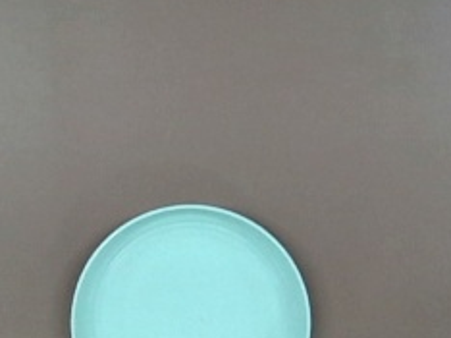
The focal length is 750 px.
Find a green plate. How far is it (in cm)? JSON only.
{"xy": [189, 306], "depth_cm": 63.8}
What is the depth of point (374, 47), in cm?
62.6
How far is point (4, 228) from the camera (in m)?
0.636
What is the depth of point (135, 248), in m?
0.630
